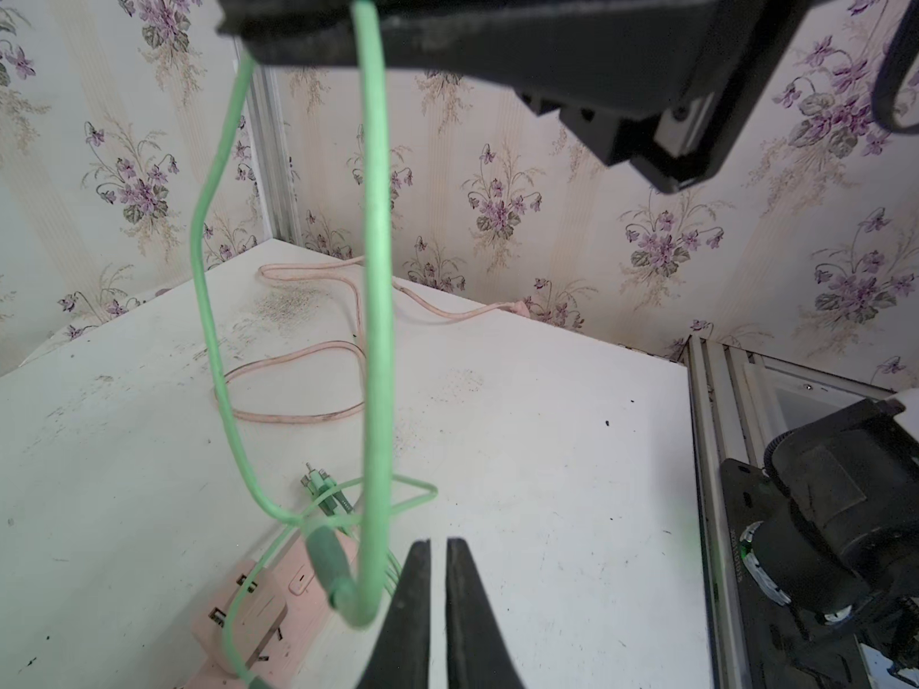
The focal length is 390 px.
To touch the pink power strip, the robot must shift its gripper 9cm left, 18cm down and 7cm forward.
